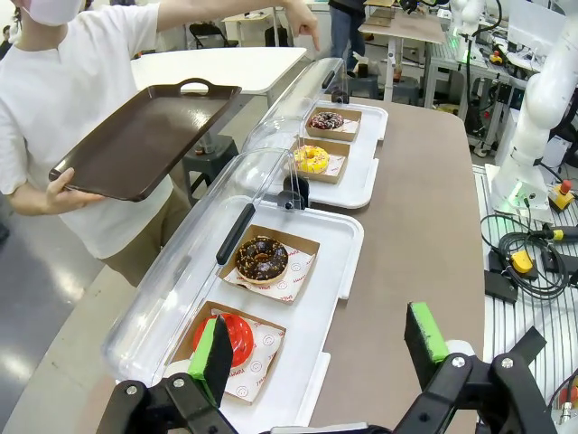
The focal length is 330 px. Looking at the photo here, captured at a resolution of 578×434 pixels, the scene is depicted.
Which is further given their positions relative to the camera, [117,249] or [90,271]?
[90,271]

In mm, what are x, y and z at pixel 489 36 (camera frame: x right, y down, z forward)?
(1818, -1672, 2222)

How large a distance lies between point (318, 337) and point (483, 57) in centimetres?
255.2

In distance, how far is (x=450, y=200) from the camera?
68.5cm

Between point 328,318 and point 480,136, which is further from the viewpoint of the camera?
point 480,136

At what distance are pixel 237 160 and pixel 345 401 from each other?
0.408 metres

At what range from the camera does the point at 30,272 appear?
1716 mm

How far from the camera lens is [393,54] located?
197.4 centimetres

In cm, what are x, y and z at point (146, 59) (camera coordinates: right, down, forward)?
(-86.3, -99.0, 169.9)

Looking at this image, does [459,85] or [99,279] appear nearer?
[99,279]

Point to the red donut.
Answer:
[237,334]

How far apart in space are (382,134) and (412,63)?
140.70 inches

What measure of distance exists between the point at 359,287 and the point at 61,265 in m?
2.002

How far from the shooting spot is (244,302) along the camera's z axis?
53.3 cm

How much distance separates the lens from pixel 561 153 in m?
1.681

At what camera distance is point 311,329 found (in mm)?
495

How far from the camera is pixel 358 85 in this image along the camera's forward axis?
7.739 ft

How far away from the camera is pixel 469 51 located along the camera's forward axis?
176.3 cm
